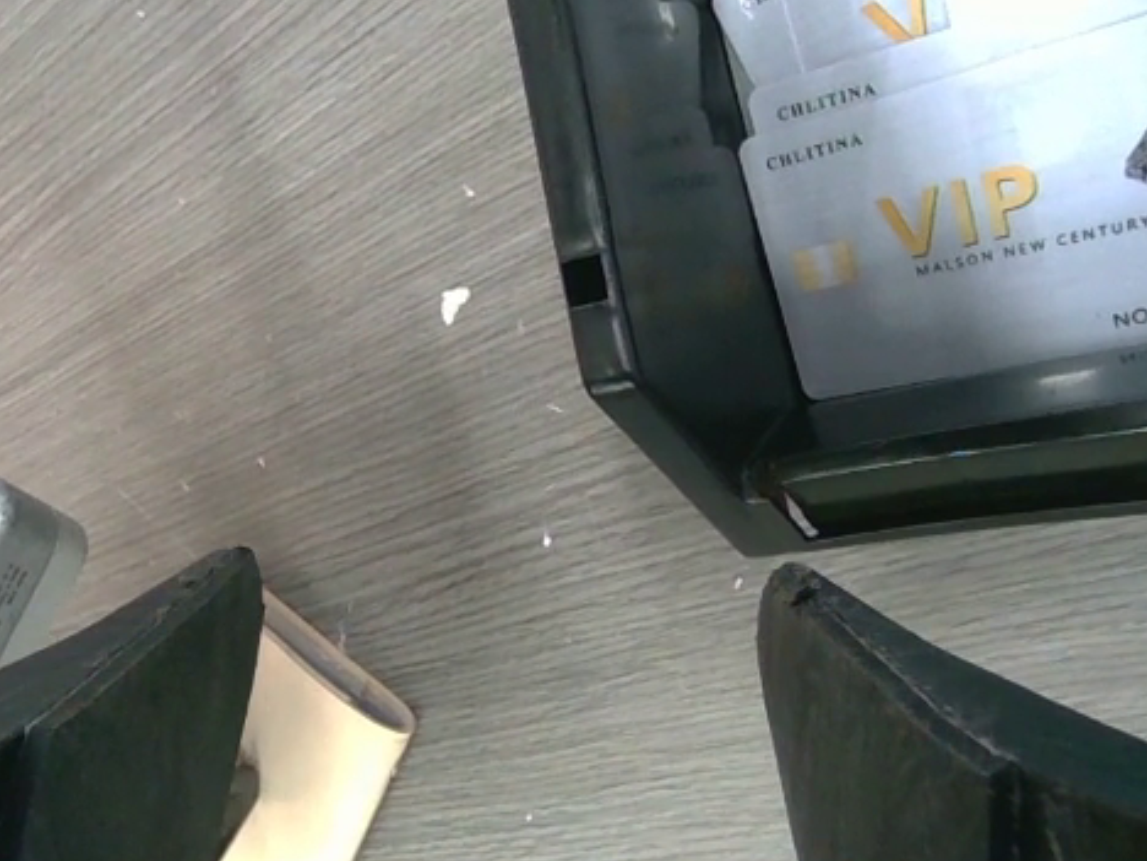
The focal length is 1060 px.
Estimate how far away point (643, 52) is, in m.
0.172
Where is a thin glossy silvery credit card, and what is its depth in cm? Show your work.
Location: (1025, 214)
Edges: (1004, 60), (1059, 357)
Apparent span = √((1059 − 1004)² + (357 − 60)²) = 302 px
Physical span ≈ 5.3 cm
Depth = focal length × physical span / apparent span = 1060 × 5.3 / 302 = 18.6 cm
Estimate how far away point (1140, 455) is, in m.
0.156
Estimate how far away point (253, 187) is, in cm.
28.9
